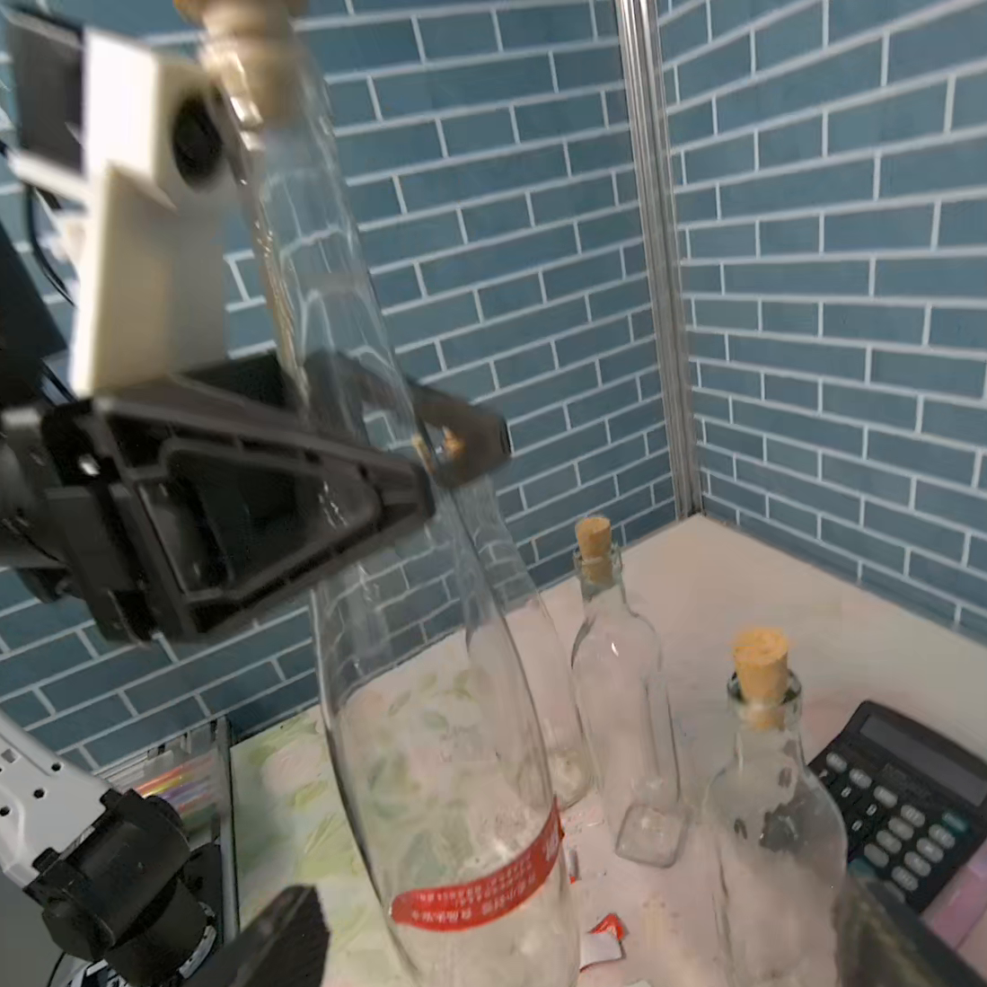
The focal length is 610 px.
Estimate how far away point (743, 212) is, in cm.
71.5
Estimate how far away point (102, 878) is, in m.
0.415
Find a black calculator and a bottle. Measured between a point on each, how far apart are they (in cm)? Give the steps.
Black calculator: pixel (921, 798), depth ≈ 46.2 cm
Bottle: pixel (616, 653), depth ≈ 40.5 cm
Offset in the image plane ≈ 26.3 cm
Depth offset = 46.2 - 40.5 = 5.7 cm
Total distance = √(offset in the image plane² + depth offset²) = √(26.3² + 5.7²) = 26.9 cm
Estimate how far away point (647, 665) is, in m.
0.411
